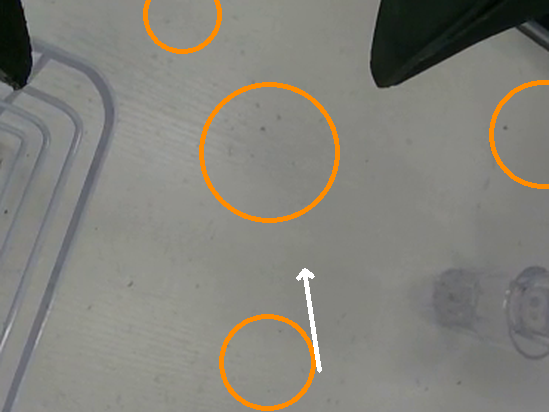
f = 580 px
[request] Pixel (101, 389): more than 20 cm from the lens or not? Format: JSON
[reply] {"answer": true}
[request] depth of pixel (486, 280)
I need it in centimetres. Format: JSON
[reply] {"answer_cm": 44.7}
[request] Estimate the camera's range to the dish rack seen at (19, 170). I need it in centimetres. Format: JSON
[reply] {"answer_cm": 30.2}
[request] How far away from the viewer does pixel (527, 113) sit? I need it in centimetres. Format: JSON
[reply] {"answer_cm": 55.1}
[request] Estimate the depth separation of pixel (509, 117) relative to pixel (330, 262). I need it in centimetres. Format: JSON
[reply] {"answer_cm": 11.7}
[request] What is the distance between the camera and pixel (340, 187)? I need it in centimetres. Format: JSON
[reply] {"answer_cm": 42.7}
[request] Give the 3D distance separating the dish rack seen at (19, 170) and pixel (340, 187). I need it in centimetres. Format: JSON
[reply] {"answer_cm": 22.3}
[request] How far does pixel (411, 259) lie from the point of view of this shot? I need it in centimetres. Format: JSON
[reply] {"answer_cm": 46.5}
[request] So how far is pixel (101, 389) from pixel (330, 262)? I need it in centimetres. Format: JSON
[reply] {"answer_cm": 17.7}
